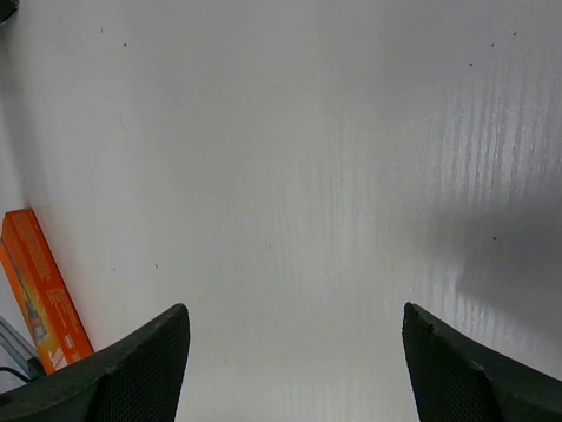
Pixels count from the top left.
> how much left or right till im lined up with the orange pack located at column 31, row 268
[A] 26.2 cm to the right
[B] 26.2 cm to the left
B
